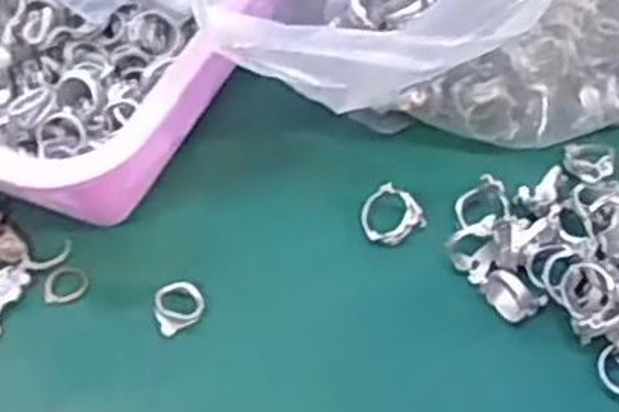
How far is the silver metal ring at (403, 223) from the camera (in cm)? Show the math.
Endpoints: (363, 233), (415, 198)
Real span ≈ 3.0 cm
Span in pixels = √((415 − 363)² + (233 − 198)²) = 63 px
Focal length ≈ 920 px
Distance from the camera = focal length × real span ÷ span in pixels = 920 × 3.0 ÷ 63 = 43.8 cm
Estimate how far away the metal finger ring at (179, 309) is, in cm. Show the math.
Endpoints: (175, 281), (174, 336)
Real span ≈ 2.5 cm
Span in pixels = √((175 − 174)² + (336 − 281)²) = 55 px
Distance from the camera = focal length × real span ÷ span in pixels = 920 × 2.5 ÷ 55 = 41.8 cm
